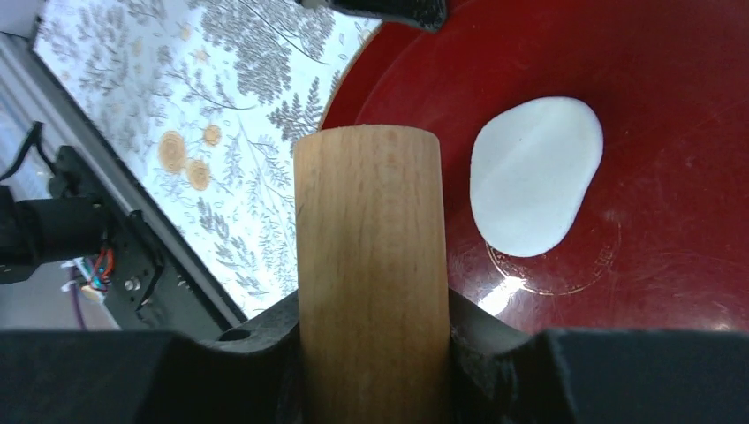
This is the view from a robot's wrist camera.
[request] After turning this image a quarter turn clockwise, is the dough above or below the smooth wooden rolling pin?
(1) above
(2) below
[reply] (2) below
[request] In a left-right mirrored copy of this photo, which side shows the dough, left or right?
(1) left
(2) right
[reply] (1) left
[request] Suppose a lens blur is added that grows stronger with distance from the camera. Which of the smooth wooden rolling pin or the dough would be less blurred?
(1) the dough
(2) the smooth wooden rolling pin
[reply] (2) the smooth wooden rolling pin
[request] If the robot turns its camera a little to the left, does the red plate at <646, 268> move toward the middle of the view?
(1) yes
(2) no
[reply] (2) no
